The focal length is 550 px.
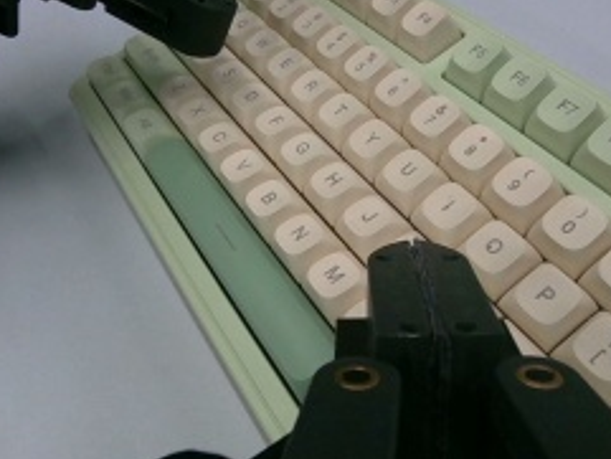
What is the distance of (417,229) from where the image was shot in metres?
0.16

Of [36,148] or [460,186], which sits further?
[36,148]

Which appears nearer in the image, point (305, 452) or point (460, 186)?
point (305, 452)

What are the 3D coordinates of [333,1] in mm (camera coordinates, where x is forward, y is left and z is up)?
(234, -12, 96)

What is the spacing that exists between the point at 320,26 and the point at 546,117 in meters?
0.10

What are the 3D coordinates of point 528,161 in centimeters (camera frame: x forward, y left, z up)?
(15.1, -6.3, 1.9)

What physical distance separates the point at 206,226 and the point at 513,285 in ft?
0.32

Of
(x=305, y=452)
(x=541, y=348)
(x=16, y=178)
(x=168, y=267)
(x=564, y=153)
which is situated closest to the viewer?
(x=305, y=452)

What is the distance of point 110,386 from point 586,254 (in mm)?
154

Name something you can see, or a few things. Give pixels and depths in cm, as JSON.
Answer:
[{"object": "keyboard", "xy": [424, 186], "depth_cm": 16.2}]

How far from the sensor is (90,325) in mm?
206

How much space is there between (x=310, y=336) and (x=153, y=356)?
2.73 inches

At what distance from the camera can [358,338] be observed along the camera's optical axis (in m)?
0.08

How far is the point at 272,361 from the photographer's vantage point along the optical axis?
0.501ft

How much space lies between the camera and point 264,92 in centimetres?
21.0

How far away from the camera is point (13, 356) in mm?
207

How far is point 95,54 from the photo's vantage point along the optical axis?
1.038ft

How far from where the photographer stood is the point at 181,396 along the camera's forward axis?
17.8 centimetres
